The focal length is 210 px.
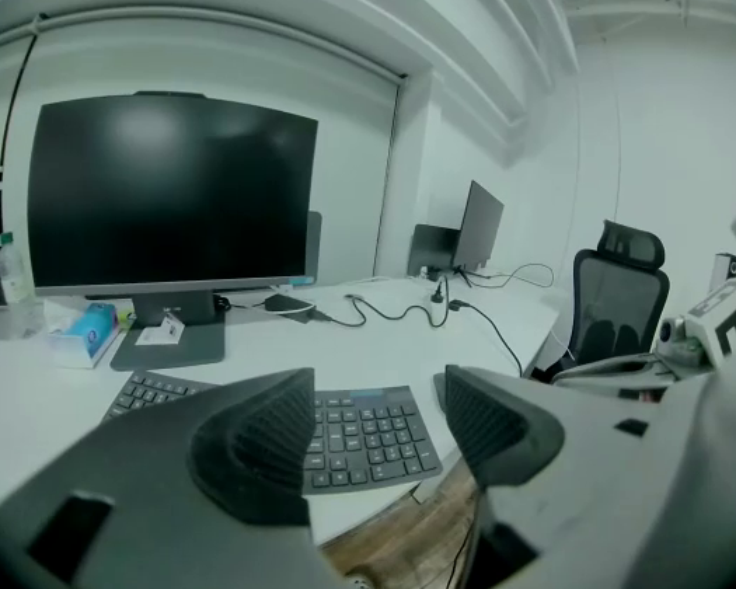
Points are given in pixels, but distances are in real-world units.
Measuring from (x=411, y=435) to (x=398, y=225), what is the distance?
88.5 cm

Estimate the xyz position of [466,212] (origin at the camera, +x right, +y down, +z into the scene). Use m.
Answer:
(0.387, -0.317, 0.741)

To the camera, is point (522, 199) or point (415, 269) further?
point (522, 199)

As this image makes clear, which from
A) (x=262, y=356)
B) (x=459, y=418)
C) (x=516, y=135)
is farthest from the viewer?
(x=516, y=135)

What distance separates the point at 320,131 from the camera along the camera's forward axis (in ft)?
2.32

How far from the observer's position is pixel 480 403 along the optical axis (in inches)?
2.70

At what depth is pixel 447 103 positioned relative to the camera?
76.9 centimetres

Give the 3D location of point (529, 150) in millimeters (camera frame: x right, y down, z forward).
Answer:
(1196, -1032, 1101)

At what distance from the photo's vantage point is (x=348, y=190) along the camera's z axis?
34.94 inches

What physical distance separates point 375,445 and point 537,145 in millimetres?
1929

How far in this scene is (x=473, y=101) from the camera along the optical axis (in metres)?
0.85

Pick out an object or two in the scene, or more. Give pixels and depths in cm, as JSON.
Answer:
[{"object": "keyboard", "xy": [345, 427], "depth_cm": 24.3}]

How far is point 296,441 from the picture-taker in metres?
0.08

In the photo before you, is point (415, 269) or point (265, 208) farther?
point (415, 269)

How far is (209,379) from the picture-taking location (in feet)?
0.94

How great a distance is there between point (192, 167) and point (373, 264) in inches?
37.12

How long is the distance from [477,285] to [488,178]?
0.80 m

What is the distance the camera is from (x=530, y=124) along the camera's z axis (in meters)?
1.02
